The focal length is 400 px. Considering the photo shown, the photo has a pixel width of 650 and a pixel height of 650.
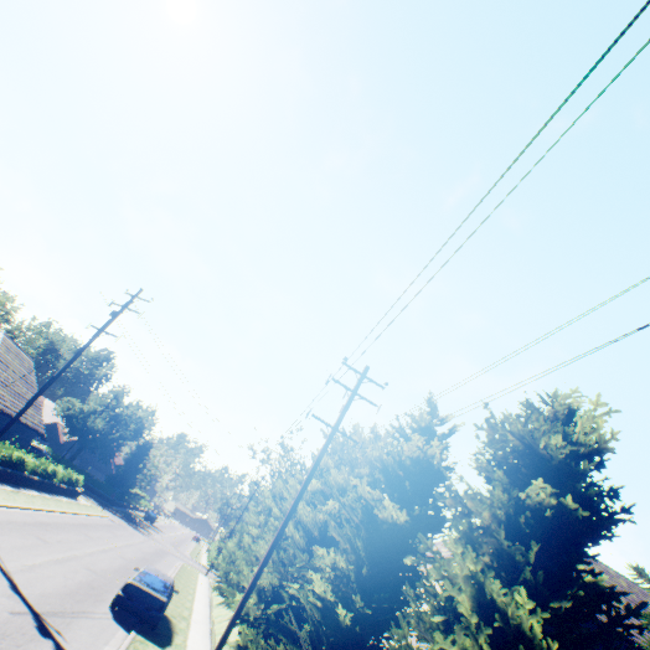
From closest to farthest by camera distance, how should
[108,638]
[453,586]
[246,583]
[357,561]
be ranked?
1. [453,586]
2. [357,561]
3. [108,638]
4. [246,583]

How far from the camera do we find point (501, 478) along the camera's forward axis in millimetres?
6385

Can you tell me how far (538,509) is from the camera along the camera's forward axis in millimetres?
6122

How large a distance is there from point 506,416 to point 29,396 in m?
35.5

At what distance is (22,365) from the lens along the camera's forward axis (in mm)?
30981

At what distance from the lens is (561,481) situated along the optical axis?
6335 mm

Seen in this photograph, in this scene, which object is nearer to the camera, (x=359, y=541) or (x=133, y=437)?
(x=359, y=541)

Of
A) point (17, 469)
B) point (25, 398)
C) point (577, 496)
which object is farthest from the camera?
point (25, 398)

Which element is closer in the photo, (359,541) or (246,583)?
(359,541)

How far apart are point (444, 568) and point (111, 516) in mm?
45078

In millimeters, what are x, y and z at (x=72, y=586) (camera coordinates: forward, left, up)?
(13819, 9352, -9770)

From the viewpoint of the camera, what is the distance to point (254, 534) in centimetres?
2941

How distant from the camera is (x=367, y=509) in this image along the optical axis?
10.8 m

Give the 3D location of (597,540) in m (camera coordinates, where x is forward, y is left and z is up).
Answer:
(6.45, -4.49, -3.60)

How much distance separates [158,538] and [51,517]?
28.6 m

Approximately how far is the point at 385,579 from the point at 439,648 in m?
5.65

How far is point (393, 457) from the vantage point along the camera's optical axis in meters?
12.3

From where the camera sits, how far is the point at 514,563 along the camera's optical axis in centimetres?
563

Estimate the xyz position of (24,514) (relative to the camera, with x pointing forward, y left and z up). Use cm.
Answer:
(1972, 1576, -1005)

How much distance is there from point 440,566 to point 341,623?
180 inches

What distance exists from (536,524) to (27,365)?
3818 cm

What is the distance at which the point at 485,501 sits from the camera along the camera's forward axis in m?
7.02

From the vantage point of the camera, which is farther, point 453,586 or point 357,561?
point 357,561
